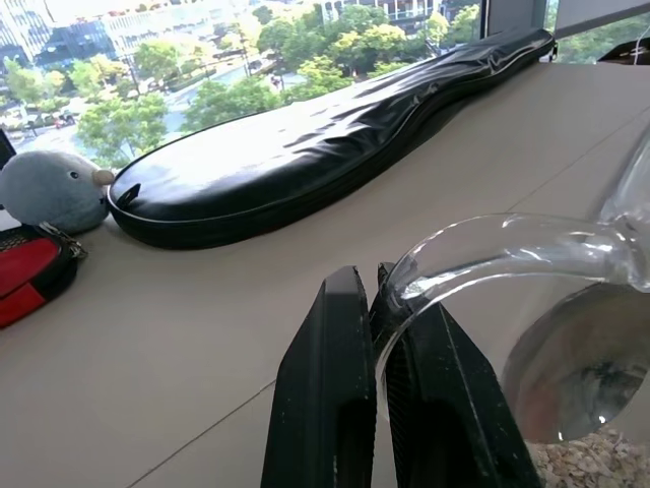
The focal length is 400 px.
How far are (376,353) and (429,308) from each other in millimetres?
12

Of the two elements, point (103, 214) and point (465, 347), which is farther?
point (103, 214)

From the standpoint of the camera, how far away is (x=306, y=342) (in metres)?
0.07

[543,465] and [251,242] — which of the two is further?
[251,242]

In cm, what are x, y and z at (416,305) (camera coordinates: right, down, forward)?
(1.6, 1.1, 7.2)

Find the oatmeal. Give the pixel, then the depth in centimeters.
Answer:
[595,463], 11.4 centimeters

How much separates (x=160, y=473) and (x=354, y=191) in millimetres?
212

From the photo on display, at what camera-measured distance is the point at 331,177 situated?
281 mm

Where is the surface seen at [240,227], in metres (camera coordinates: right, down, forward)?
(-0.057, -0.011, 0.267)

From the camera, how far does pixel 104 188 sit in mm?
338

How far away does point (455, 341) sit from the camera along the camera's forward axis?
0.224 ft

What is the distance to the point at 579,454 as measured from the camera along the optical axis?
0.377 feet

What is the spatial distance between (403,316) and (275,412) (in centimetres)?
2.7

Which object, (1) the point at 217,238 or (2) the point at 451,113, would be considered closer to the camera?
(1) the point at 217,238

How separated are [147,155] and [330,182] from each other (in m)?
0.23

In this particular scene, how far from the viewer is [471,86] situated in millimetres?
405

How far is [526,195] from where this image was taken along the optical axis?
0.25 metres

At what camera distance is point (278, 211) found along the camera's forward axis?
27.0 centimetres
